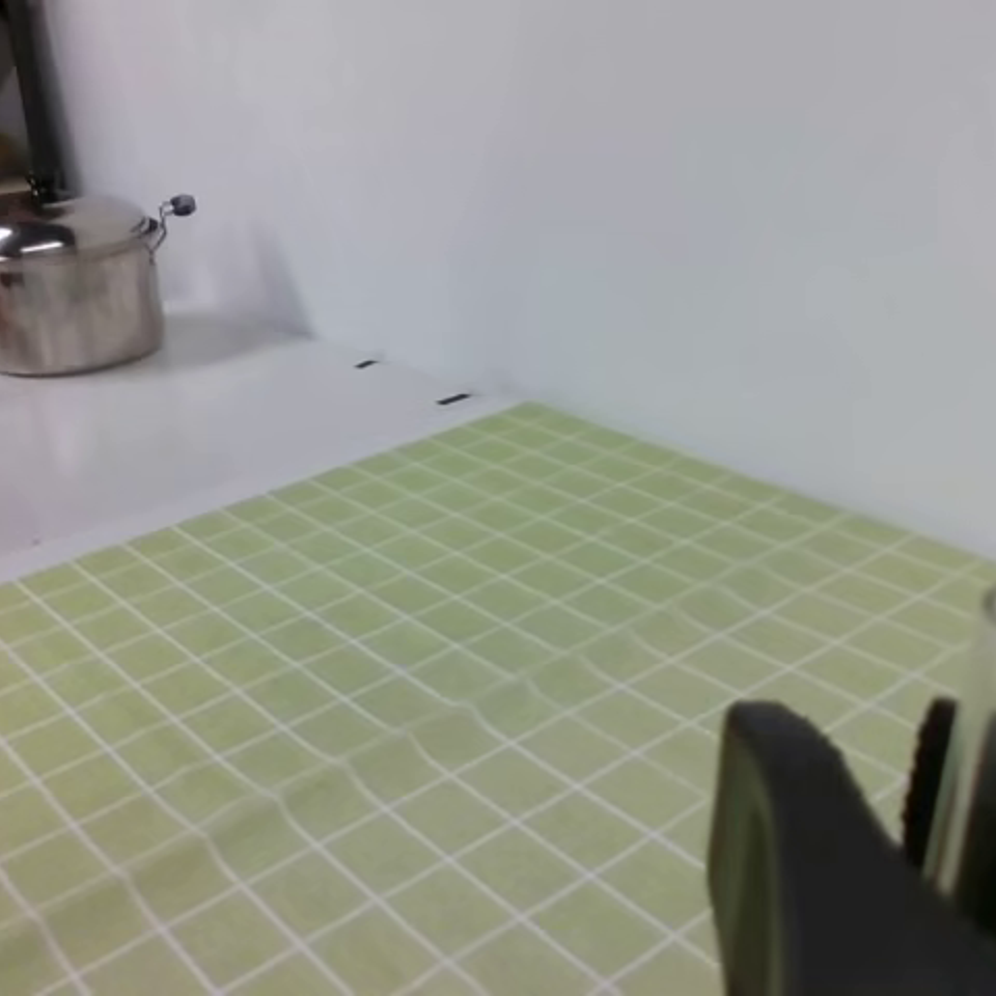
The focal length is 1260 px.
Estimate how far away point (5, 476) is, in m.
1.04
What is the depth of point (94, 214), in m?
1.33
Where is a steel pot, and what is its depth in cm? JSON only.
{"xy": [59, 279], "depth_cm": 127.5}
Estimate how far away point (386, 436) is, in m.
1.06
